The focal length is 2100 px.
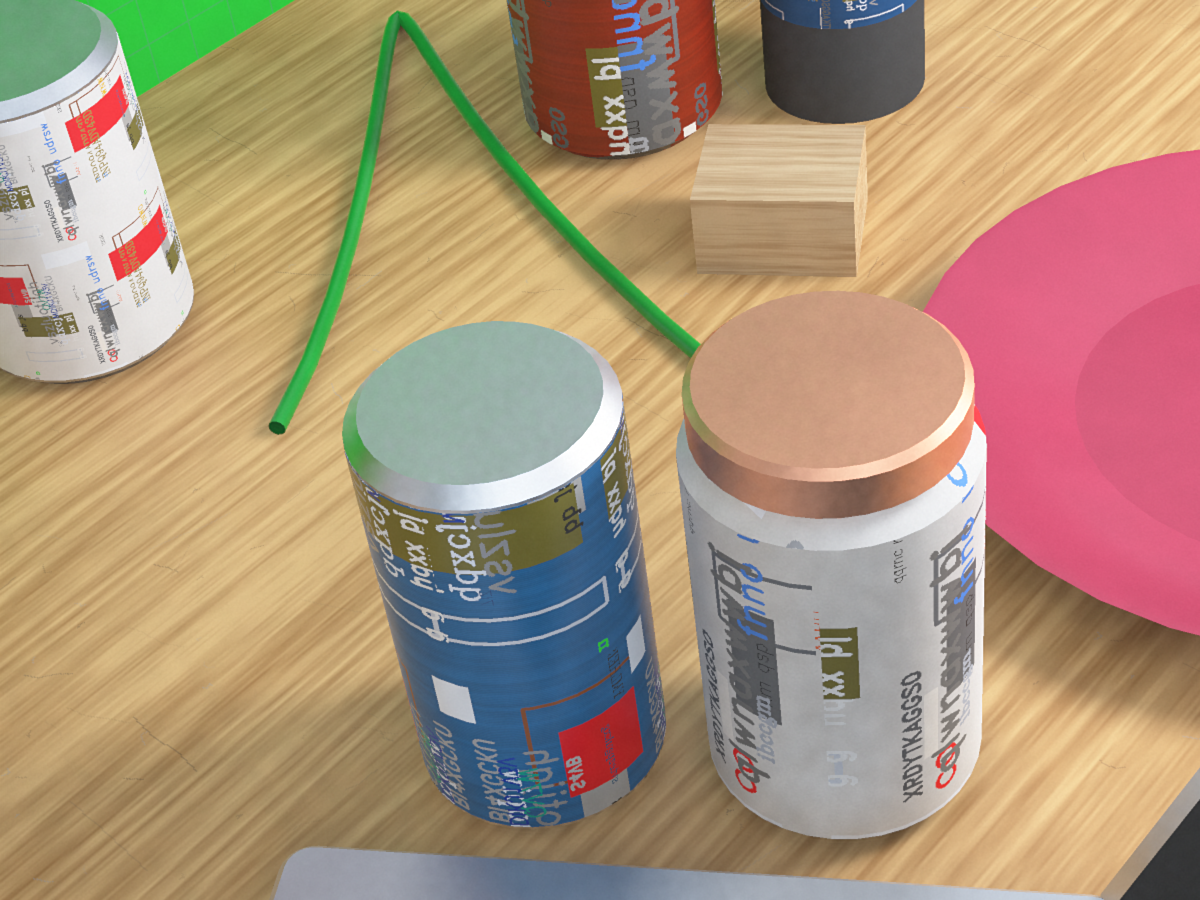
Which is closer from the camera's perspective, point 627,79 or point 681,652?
point 681,652

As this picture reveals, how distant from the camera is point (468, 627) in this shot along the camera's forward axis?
0.492 metres

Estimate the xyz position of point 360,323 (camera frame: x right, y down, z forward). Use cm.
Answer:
(-8.1, -4.3, 71.5)

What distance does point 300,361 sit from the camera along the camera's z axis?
695mm

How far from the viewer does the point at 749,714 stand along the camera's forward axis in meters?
0.508

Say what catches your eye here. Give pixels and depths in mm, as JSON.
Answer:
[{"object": "jar", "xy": [836, 559], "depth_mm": 460}, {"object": "block", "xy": [780, 200], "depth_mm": 689}]

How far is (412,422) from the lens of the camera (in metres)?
0.484

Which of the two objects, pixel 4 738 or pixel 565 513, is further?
pixel 4 738

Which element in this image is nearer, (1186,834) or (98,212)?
(1186,834)

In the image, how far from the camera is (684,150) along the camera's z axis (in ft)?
2.529

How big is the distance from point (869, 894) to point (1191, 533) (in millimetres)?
158

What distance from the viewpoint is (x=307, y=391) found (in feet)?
2.267

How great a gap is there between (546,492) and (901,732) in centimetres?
10.7

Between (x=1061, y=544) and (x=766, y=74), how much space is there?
0.274 meters

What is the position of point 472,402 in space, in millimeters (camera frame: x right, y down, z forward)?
(-30, -11, 487)

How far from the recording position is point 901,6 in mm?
747

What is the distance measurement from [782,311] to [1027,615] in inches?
5.65

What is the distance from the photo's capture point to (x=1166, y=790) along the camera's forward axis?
1.752ft
